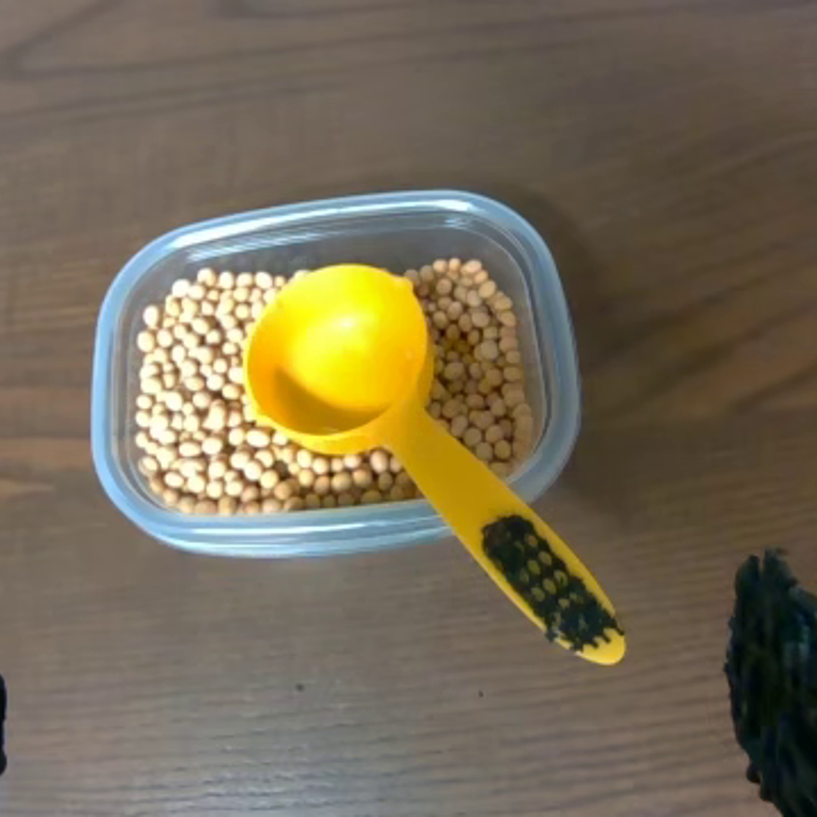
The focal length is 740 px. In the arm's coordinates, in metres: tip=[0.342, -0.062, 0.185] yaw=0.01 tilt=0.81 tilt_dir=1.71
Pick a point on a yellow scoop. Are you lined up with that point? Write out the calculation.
Yellow scoop: at (339, 350)
Spot straight below the gripper: (408, 688)
Error right in the picture ≈ -0.019 m
Error up in the picture ≈ 0.114 m
Picture right, in the arm's axes = (cos(yaw), sin(yaw)) = (cos(0.01), sin(0.01)) = (1.000, 0.010)
Picture up, in the arm's axes = (-sin(yaw), cos(yaw)) = (-0.010, 1.000)
Move = error right × picture right + error up × picture up = -0.019 × (1.000, 0.010) + 0.114 × (-0.010, 1.000) = (-0.020, 0.114) m
Target = tip + move = (0.342, -0.062) + (-0.020, 0.114) = (0.322, 0.052) m
Length of the move = √((-0.020)² + 0.114²) = 0.116 m
Lined up (within 0.02 m)? 0.116 ≥ 0.02, so no
